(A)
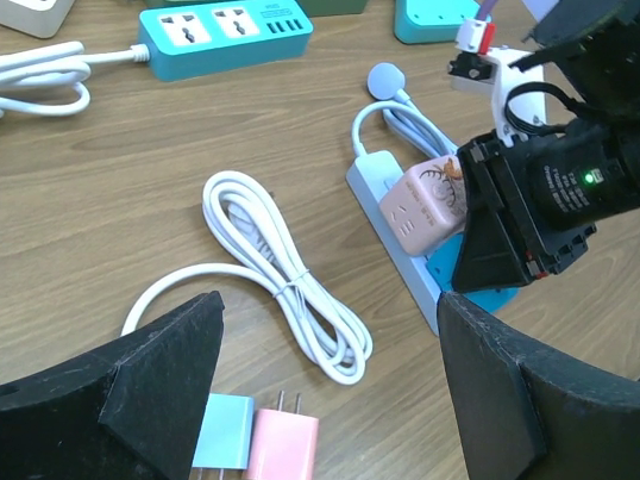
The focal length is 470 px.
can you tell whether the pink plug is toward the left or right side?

right

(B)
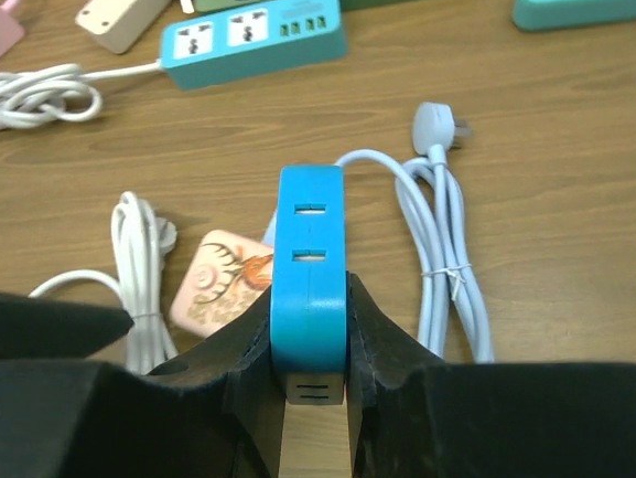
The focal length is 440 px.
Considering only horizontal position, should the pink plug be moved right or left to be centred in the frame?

right

